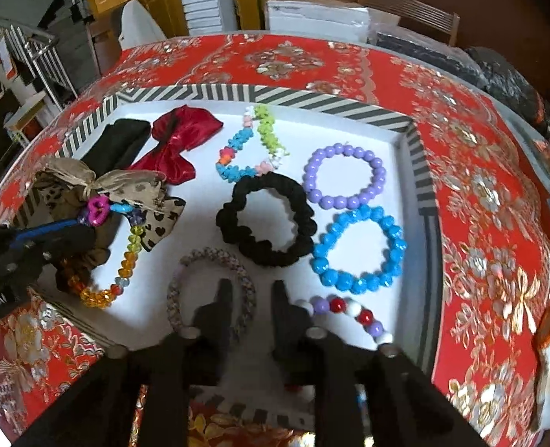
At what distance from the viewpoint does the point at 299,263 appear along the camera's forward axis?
0.146 m

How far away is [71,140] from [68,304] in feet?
0.571

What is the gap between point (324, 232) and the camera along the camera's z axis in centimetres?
15.7

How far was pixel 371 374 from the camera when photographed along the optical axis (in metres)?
0.067

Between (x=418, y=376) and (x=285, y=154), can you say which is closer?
(x=418, y=376)

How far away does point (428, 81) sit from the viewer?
0.306m

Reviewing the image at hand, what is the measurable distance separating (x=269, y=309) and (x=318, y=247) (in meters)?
0.047

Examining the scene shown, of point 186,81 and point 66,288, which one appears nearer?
point 66,288

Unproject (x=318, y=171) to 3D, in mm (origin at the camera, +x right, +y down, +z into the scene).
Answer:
(35, -40, 183)

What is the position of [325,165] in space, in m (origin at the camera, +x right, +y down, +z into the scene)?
(0.041, -0.046, 0.187)

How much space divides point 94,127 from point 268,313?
0.269 meters

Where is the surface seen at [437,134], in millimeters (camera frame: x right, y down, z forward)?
(197, -104, 224)

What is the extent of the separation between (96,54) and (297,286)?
1.459 m

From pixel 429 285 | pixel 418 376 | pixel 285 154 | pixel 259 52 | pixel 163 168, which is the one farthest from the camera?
pixel 259 52

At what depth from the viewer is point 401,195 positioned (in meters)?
0.172

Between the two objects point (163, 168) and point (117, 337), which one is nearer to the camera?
point (117, 337)

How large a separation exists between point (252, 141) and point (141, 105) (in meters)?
0.155

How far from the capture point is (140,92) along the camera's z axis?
8.44 inches

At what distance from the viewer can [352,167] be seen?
186 millimetres

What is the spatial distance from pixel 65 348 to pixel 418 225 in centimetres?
26.8

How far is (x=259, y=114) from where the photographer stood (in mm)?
208

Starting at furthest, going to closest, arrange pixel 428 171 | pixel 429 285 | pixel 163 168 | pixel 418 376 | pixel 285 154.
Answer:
pixel 285 154, pixel 163 168, pixel 428 171, pixel 429 285, pixel 418 376

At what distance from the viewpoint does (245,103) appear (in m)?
0.210
